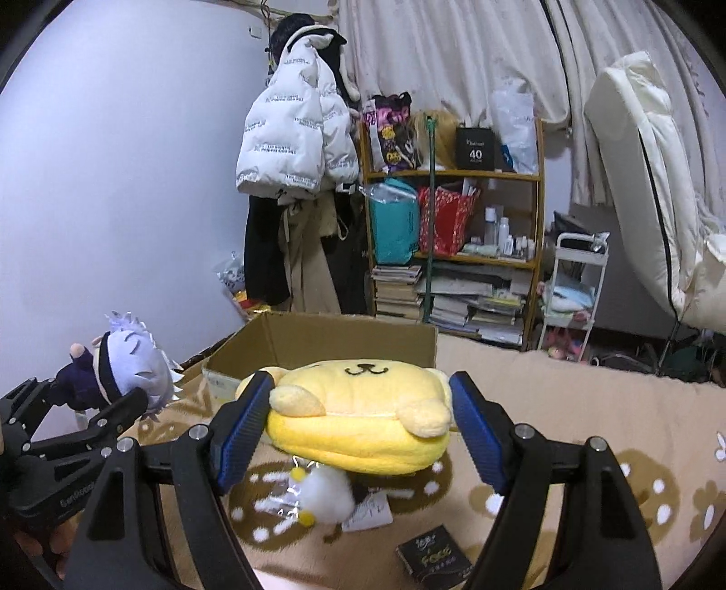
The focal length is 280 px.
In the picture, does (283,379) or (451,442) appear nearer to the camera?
(283,379)

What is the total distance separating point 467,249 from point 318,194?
0.641m

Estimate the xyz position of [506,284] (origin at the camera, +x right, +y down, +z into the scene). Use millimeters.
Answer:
(594, -69, 1040)

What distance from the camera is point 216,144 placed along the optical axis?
1.015 meters

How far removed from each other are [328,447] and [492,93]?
3.856 feet

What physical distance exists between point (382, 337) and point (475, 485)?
0.710 ft

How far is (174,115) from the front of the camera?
79.5cm

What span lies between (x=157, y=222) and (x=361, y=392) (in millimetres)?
1191

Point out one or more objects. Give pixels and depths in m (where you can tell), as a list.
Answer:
- flat yellow dog plush (363, 418): 0.097 m
- beige patterned rug (590, 409): 0.290 m
- white cart (572, 291): 0.790 m
- wooden shelf (484, 259): 0.970 m
- open cardboard box (318, 341): 0.385 m
- small black box (434, 558)

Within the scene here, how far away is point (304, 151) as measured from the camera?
0.788 m

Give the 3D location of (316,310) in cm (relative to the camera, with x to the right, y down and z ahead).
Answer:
(-20.1, 3.8, 125.7)

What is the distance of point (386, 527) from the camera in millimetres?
207

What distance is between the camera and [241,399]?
8.7 cm

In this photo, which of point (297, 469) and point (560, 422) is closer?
point (297, 469)

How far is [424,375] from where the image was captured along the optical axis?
0.117 m

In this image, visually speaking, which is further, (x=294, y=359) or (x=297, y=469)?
(x=294, y=359)

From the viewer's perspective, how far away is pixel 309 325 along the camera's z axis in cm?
37.9

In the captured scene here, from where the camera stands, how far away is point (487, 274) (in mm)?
1055
